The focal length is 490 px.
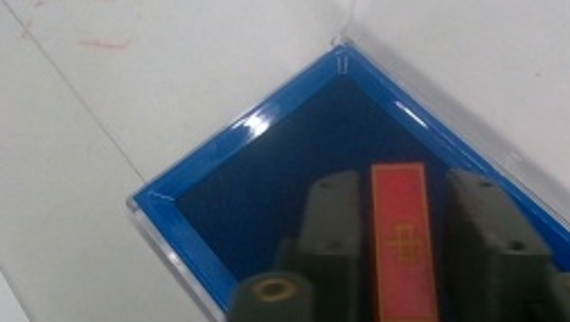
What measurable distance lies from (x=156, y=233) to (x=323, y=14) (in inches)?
4.09

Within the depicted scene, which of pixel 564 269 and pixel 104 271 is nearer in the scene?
pixel 564 269

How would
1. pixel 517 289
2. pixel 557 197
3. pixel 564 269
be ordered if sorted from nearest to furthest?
pixel 517 289, pixel 564 269, pixel 557 197

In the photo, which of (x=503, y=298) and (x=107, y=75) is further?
(x=107, y=75)

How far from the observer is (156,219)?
0.467 ft

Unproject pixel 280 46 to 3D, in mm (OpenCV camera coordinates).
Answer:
(-1, -43, 187)

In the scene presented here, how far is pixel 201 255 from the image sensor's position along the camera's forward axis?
0.445 ft

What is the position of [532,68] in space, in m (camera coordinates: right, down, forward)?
(0.089, -0.034, 0.167)

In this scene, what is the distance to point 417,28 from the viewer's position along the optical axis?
182 mm

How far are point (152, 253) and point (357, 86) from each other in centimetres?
8.2

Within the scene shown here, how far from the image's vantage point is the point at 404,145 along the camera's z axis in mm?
143

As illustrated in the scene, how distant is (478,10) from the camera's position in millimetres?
182

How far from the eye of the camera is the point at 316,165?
0.143 m

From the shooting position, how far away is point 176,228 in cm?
14.0

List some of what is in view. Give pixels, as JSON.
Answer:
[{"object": "small red rectangular block", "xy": [402, 255]}, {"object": "clear plastic case", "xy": [219, 203]}]

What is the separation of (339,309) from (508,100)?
0.396ft

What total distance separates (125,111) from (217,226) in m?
0.067

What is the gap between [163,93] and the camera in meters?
0.183
